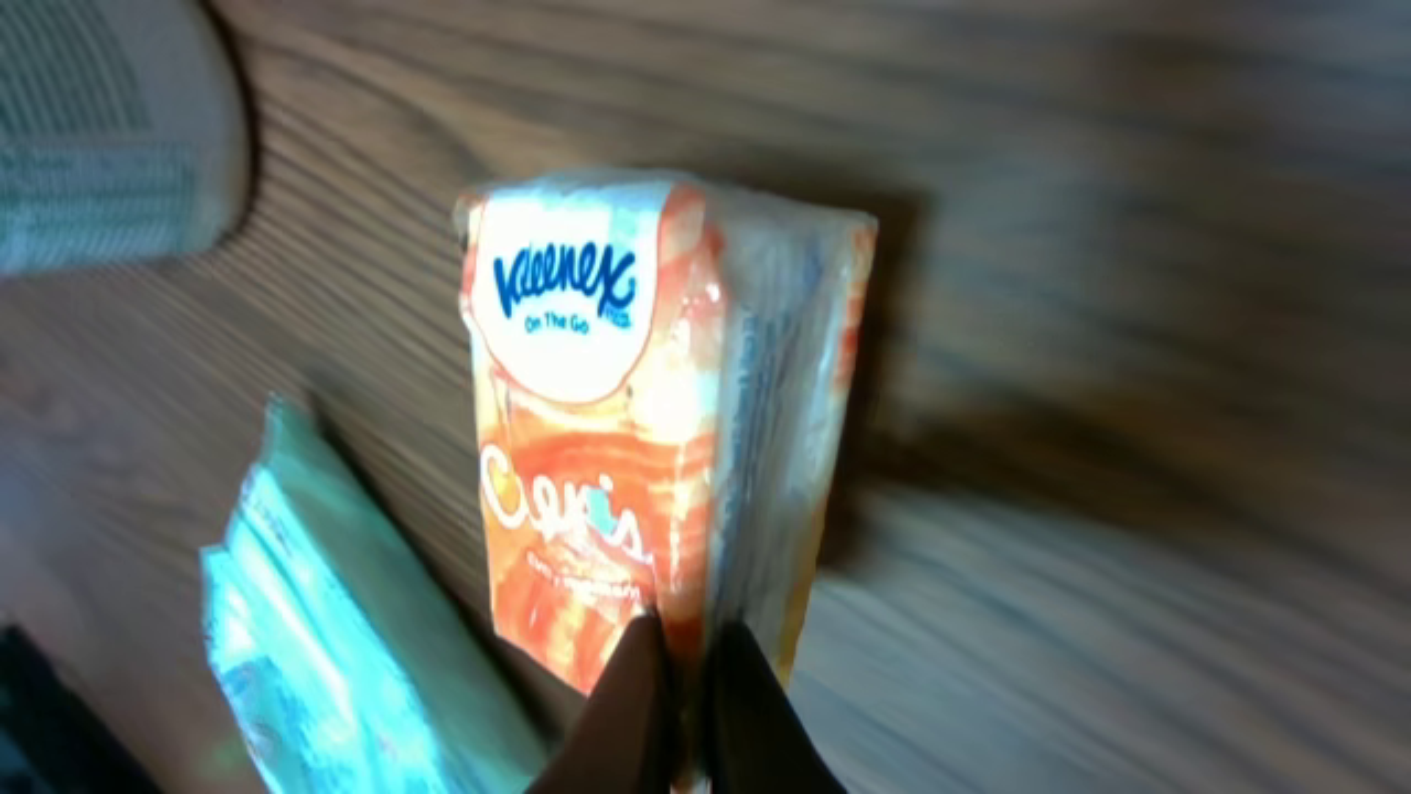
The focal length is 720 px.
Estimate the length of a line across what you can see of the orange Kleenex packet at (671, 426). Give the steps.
Actual size ≈ 5.2 cm
Edges: (479, 436), (840, 418)
Size in pixels = √((840 - 479)² + (436 - 418)²) = 361 px
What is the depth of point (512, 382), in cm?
9.7
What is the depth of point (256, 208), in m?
0.172
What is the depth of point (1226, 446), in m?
0.086
